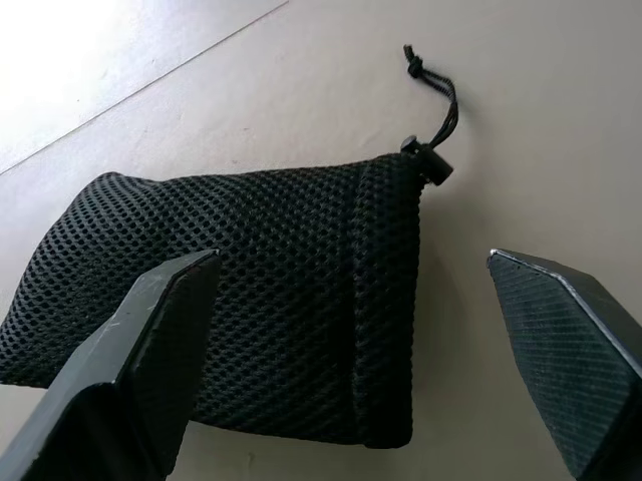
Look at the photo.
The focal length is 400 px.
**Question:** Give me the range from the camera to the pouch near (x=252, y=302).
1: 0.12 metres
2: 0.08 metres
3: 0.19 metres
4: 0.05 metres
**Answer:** 1: 0.12 metres

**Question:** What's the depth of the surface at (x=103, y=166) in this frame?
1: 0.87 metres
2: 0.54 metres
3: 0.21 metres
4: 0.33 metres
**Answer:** 3: 0.21 metres

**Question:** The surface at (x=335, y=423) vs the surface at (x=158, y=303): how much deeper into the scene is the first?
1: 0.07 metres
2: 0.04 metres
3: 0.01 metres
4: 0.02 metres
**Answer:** 2: 0.04 metres

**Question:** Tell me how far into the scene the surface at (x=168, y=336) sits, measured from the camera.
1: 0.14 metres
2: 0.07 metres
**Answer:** 2: 0.07 metres

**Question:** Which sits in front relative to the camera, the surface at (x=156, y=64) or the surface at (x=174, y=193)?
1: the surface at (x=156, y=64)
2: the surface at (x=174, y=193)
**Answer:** 2: the surface at (x=174, y=193)

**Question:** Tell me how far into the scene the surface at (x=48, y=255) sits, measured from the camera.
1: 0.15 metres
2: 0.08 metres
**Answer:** 1: 0.15 metres

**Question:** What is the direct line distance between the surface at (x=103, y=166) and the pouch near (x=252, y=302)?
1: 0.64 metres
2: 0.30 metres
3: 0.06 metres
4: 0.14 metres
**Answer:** 4: 0.14 metres

